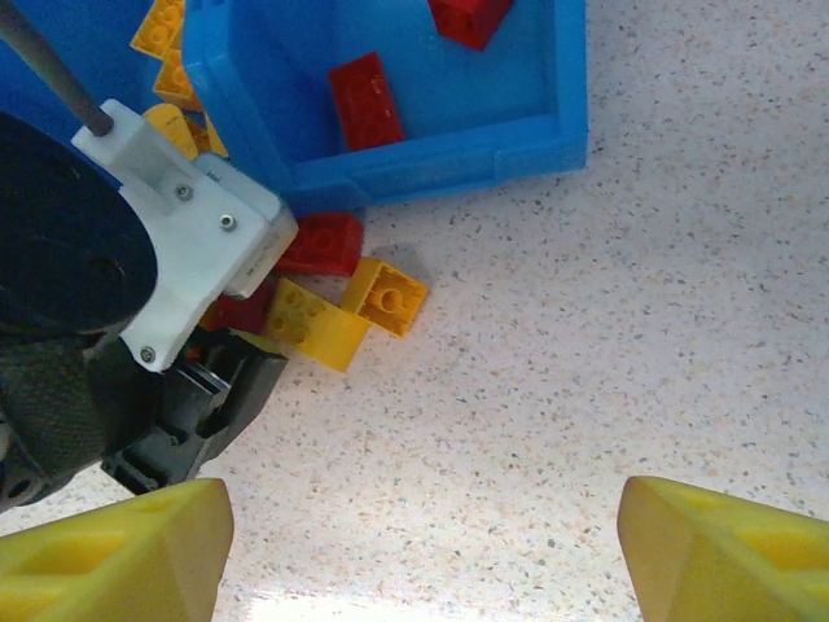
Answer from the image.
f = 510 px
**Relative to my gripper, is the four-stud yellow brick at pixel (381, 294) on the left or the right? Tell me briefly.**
The answer is left.

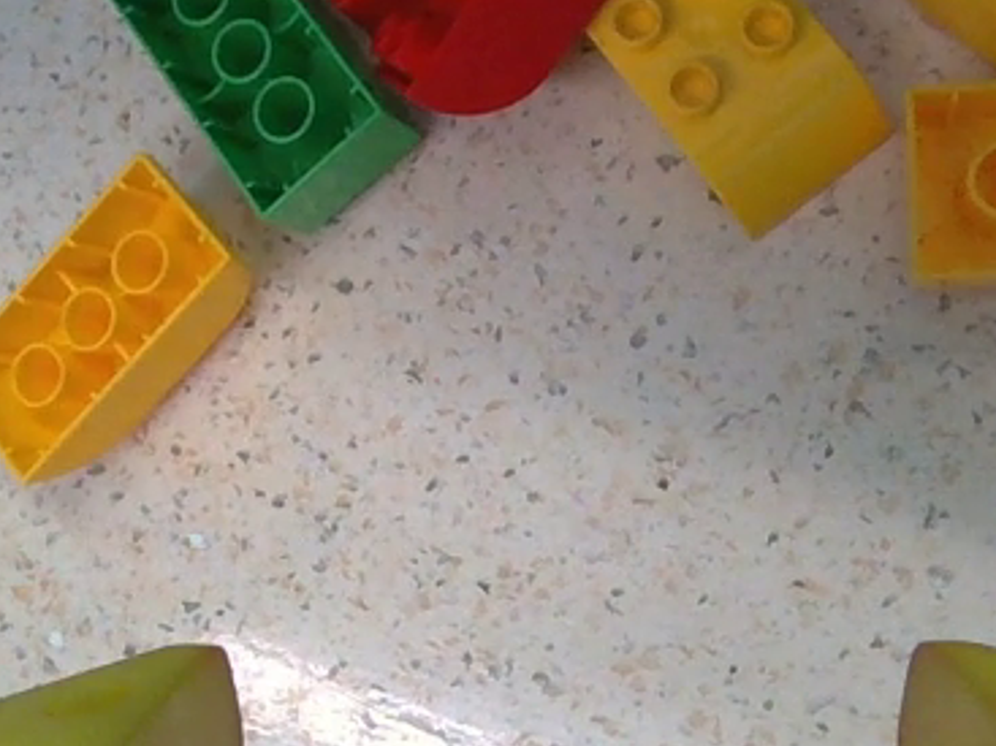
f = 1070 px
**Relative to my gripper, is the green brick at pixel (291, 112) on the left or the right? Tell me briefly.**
The answer is left.

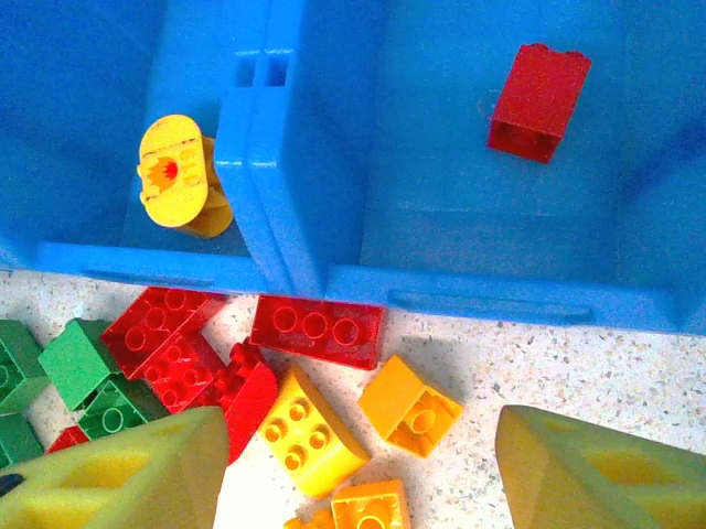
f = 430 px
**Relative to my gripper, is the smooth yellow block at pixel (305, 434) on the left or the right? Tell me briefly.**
The answer is left.

